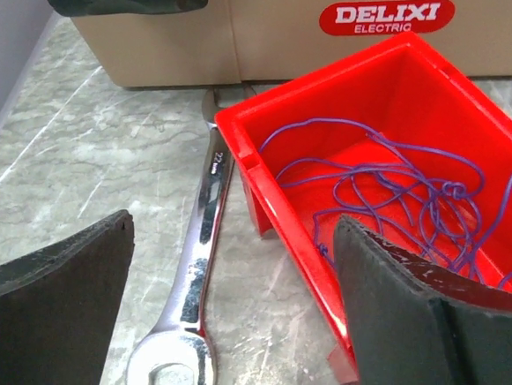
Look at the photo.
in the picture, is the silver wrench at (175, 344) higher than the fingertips No.
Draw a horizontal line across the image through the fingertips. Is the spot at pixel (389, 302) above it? No.
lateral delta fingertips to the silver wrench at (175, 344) I'd say 3.3 cm to the left.
